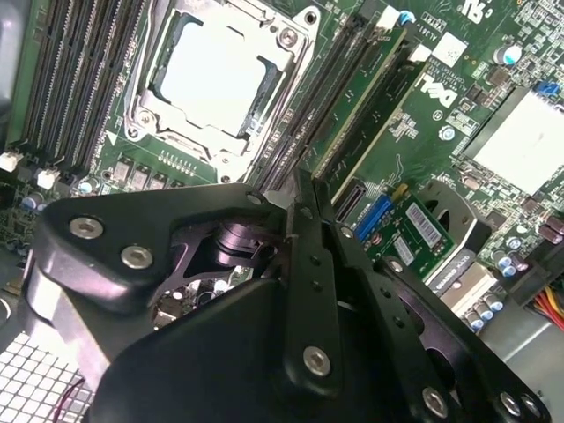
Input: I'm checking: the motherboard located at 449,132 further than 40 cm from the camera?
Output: no
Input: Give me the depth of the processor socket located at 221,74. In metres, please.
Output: about 0.17 m
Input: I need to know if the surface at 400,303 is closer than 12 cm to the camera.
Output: yes
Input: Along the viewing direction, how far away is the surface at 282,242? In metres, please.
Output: about 0.11 m
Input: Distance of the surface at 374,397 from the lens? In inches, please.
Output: about 3 in
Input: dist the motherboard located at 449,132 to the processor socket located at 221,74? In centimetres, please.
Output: about 12 cm
